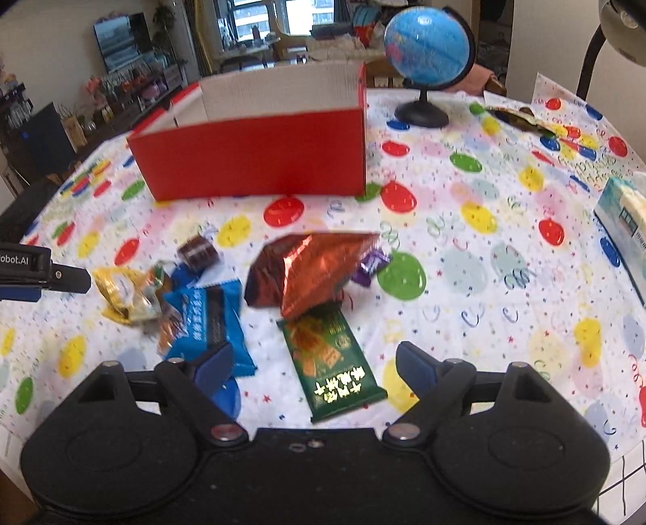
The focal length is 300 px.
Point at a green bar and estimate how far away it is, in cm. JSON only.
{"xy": [331, 364], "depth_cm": 20.3}
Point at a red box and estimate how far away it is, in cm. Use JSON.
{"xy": [259, 154], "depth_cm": 29.4}
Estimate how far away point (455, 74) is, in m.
0.354
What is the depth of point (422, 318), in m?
0.230
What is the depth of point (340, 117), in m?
0.249
